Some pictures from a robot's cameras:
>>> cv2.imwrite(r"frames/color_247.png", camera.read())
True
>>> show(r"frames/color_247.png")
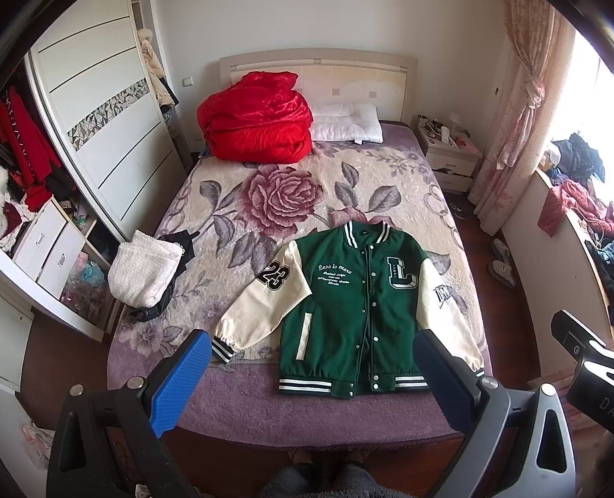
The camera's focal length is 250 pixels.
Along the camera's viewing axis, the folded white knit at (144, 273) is 29.1 in out.
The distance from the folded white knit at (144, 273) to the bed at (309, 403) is 27.8 in.
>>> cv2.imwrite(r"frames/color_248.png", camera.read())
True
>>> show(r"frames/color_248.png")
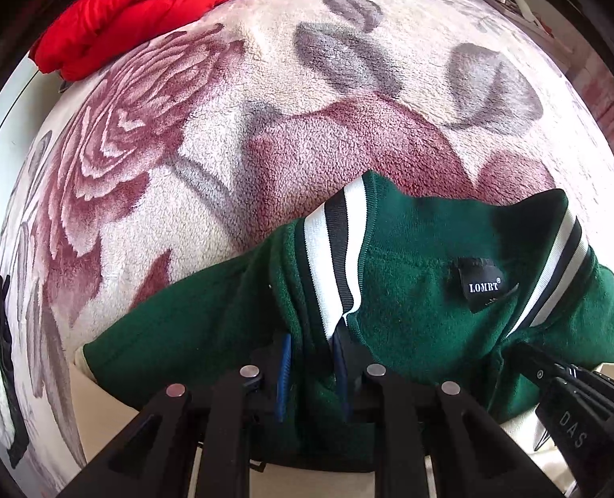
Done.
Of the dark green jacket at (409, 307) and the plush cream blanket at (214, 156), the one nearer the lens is the dark green jacket.
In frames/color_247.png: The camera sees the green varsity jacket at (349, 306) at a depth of 29.3 in.
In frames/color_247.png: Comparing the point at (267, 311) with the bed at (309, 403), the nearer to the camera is the bed at (309, 403).
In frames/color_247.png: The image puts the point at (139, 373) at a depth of 24.3 in.
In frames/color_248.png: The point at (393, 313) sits 4.6 in from the camera.
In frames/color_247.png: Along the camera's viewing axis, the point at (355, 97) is 57.0 in out.
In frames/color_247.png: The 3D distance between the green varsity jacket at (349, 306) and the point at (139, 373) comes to 30.3 in.
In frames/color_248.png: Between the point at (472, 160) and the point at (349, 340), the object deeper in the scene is the point at (472, 160).
